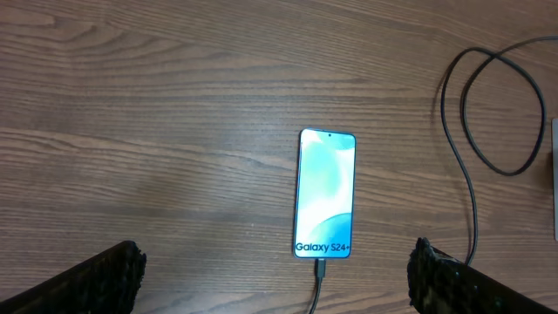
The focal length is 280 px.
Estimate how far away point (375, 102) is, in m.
0.389
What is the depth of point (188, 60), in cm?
32.9
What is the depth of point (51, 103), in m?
0.291
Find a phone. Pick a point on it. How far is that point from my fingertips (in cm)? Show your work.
Where the fingertips would meet: at (276, 258), depth ≈ 9.5 cm
Phone: at (328, 146), depth ≈ 35.7 cm
Forward = object depth − fingertip depth = 35.7 − 9.5 = 26.2 cm
Right of the fingertips ≈ 6.2 cm
Down from the fingertips ≈ -4.7 cm
Straight-line distance = √(forward² + right² + down²) = √(26.2² + 6.2² + (-4.7)²) = 27.3 cm
